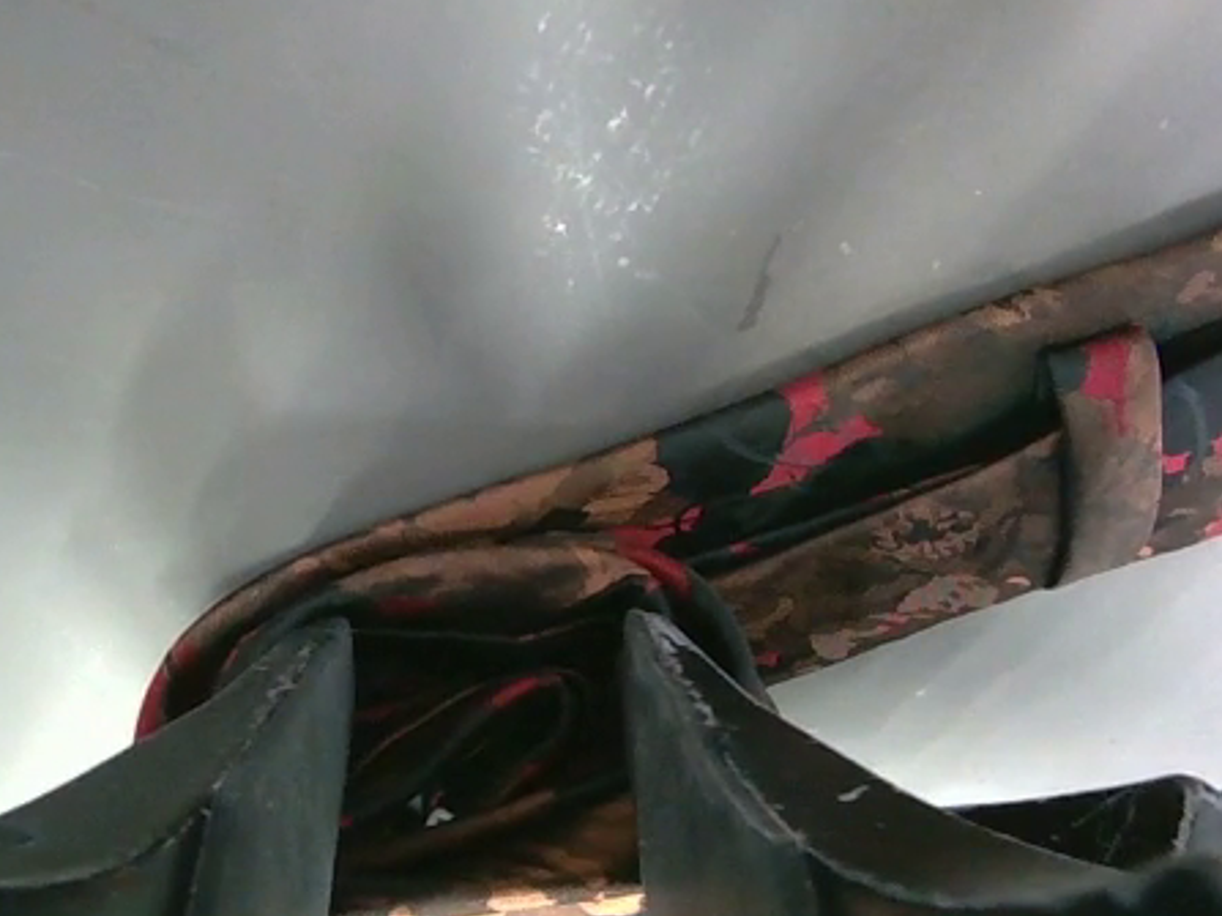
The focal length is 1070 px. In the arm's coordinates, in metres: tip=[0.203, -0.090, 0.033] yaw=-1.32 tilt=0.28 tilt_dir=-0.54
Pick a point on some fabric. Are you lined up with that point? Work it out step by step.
Fabric: pixel (1108, 416)
Where the gripper would land: (477, 616)
Offset right in the image ≈ 0.095 m
Offset up in the image ≈ 0.019 m
Image right, in the arm's axes = (cos(yaw), sin(yaw)) = (cos(-1.32), sin(-1.32)) = (0.248, -0.969)
Image up, in the arm's axes = (-sin(yaw), cos(yaw)) = (0.969, 0.248)
Move = offset right × image right + offset up × image up = 0.095 × (0.248, -0.969) + 0.019 × (0.969, 0.248) = (0.042, -0.087) m
Target = tip + move = (0.203, -0.090) + (0.042, -0.087) = (0.245, -0.177) m
Distance to move = √(0.042² + (-0.087)²) = 0.097 m
Lined up (within 0.02 m)? 0.097 ≥ 0.02, so no
